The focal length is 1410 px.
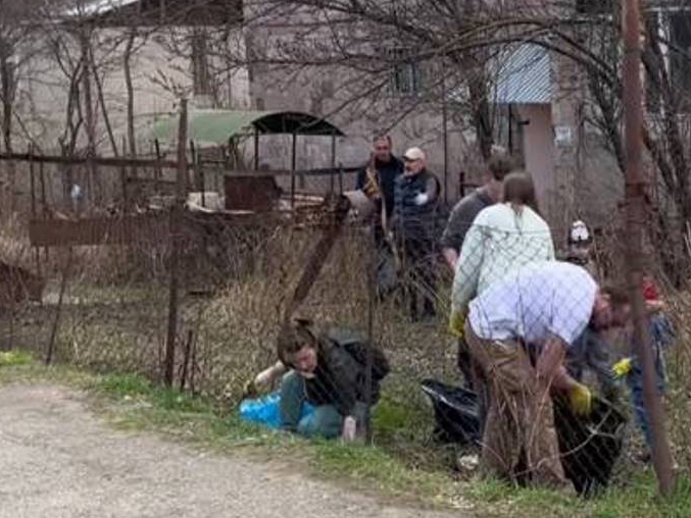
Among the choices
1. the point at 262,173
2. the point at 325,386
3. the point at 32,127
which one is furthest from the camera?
the point at 32,127

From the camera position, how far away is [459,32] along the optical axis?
34.8ft

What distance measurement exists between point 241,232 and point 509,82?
8.61 m

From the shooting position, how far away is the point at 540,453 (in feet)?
19.5

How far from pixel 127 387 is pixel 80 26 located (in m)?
17.4

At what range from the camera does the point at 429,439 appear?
294 inches

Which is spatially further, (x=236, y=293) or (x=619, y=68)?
(x=619, y=68)

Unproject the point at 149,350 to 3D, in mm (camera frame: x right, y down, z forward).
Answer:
(-1127, 526, 8129)

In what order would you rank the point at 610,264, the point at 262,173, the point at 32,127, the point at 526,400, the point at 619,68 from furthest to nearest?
the point at 32,127, the point at 262,173, the point at 619,68, the point at 610,264, the point at 526,400

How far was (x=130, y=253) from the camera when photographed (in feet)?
30.3

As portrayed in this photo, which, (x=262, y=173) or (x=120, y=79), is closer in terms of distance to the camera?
(x=262, y=173)

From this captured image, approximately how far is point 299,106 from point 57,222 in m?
16.5

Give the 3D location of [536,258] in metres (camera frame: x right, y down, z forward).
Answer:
(0.91, 0.00, 6.69)

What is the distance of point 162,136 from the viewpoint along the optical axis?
17.9m

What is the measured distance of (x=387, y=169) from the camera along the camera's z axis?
12784 millimetres

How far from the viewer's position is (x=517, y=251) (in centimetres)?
668

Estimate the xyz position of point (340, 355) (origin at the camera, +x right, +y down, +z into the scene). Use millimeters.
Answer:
(-26, 498, 7268)

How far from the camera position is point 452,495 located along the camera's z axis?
553 cm

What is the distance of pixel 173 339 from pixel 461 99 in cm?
673

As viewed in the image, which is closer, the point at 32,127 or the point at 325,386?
the point at 325,386

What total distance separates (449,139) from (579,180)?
407 inches

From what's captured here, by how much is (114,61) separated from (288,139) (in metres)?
3.50

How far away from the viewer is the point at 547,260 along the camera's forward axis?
6.62m
